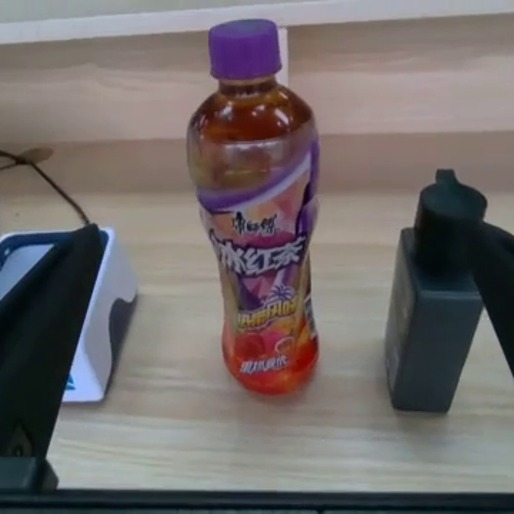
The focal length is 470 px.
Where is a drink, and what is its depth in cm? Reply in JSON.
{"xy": [257, 214], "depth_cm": 21.1}
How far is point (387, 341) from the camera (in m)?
0.31
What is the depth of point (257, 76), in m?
0.17
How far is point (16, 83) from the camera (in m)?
0.61
